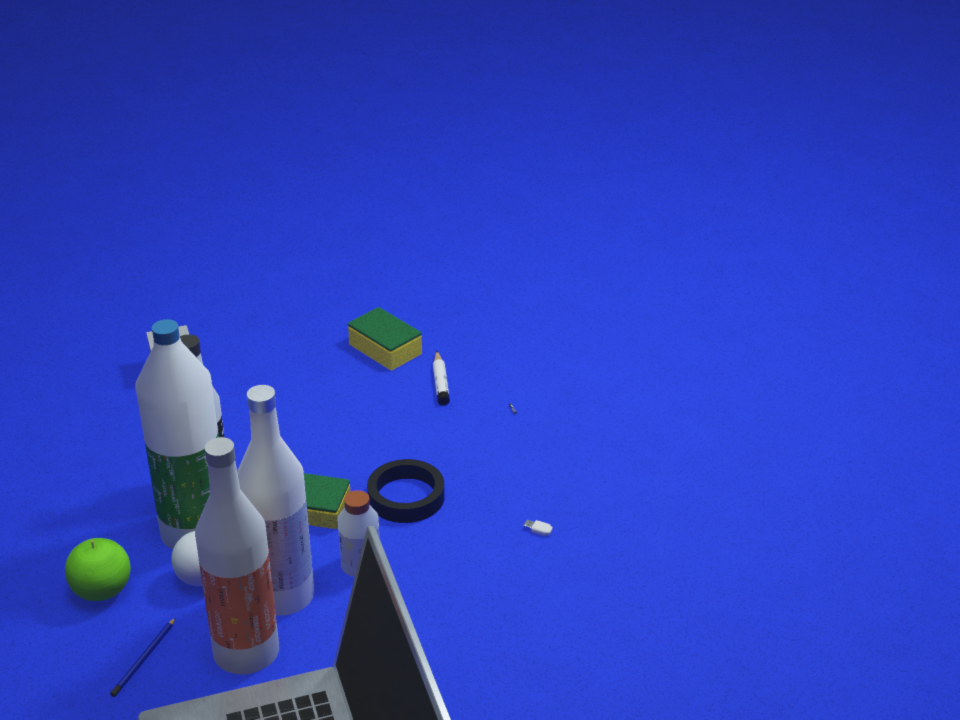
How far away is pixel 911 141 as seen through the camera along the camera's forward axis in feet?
9.055

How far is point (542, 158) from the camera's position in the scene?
8.889ft

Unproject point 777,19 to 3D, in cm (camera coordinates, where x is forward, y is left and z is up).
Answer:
(322.4, -64.1, 73.3)

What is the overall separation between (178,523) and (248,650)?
0.749ft

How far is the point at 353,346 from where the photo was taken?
222.2 cm

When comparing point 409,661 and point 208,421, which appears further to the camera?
point 208,421

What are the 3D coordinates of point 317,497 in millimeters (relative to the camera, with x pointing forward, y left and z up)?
(1897, 206, -174)

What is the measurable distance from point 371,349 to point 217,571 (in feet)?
2.100

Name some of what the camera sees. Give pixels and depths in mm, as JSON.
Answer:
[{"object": "pen", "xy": [142, 658], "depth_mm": 1711}, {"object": "bottle", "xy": [176, 430], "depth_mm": 1751}]

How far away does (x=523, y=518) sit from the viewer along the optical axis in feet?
6.281

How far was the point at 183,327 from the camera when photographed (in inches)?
85.32

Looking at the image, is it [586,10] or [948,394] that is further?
[586,10]

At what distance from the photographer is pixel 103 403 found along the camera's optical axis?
6.939 feet

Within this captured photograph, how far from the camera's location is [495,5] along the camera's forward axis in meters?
3.291

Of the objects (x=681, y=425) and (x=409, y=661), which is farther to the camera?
(x=681, y=425)

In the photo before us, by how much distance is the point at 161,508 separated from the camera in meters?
1.835

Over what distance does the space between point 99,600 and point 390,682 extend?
450mm

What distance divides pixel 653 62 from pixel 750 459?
1.272 meters
